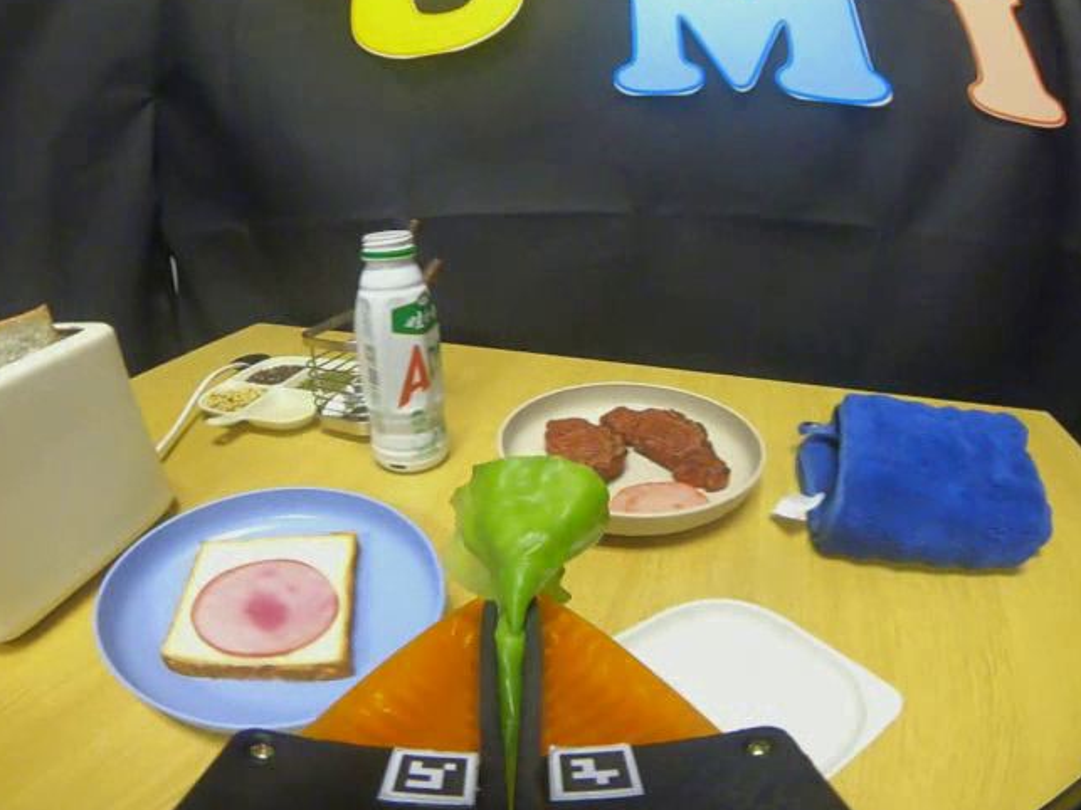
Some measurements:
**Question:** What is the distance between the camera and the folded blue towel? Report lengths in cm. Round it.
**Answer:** 27 cm

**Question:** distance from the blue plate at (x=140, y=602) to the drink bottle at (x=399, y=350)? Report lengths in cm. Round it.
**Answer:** 27 cm

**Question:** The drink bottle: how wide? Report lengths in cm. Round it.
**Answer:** 6 cm

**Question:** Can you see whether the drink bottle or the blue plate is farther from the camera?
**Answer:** The drink bottle

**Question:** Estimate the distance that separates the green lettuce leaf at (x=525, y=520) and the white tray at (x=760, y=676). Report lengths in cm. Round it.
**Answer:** 17 cm

